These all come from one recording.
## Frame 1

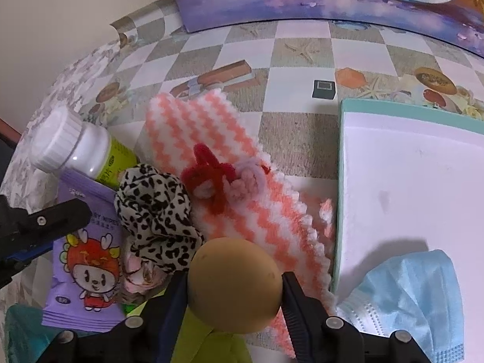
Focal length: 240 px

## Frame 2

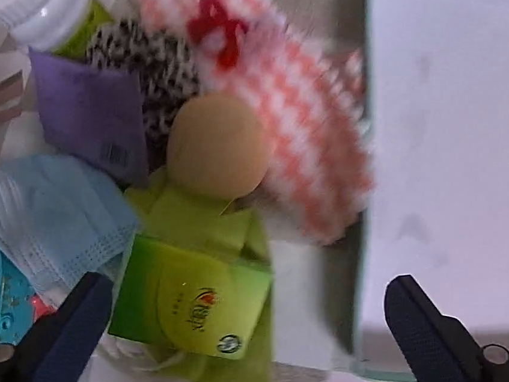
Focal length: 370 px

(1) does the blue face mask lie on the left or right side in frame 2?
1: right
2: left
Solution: 2
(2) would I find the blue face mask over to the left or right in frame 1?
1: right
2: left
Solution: 1
